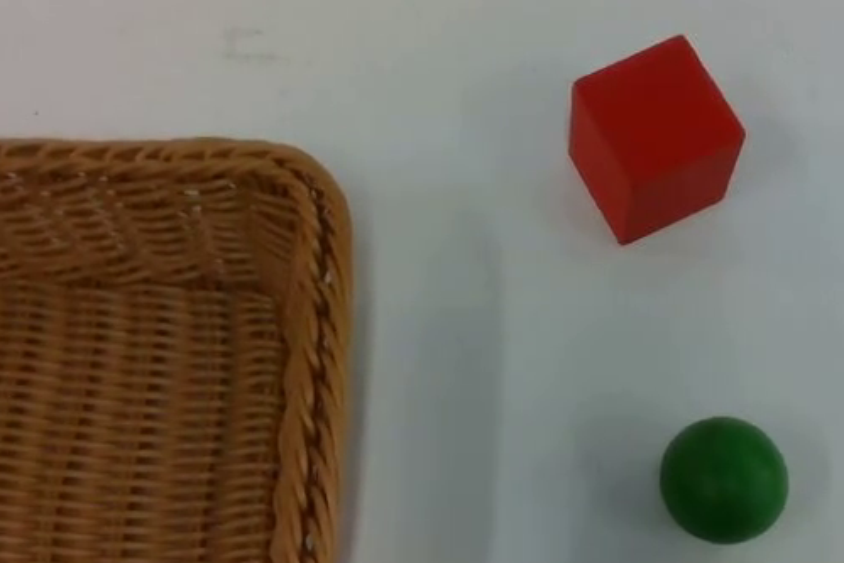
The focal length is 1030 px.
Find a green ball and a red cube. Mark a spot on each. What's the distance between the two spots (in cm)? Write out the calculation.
Green ball: at (724, 479), depth ≈ 34.4 cm
Red cube: at (657, 136), depth ≈ 37.9 cm
Offset in the image plane ≈ 12.5 cm
Depth offset = 37.9 − 34.4 = 3.5 cm
Straight-line distance = √(offset in the image plane² + depth offset²) = √(12.5² + 3.5²) = 13.0 cm
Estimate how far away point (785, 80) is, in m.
0.445
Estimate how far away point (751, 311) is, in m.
0.408
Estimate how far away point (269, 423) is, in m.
0.380
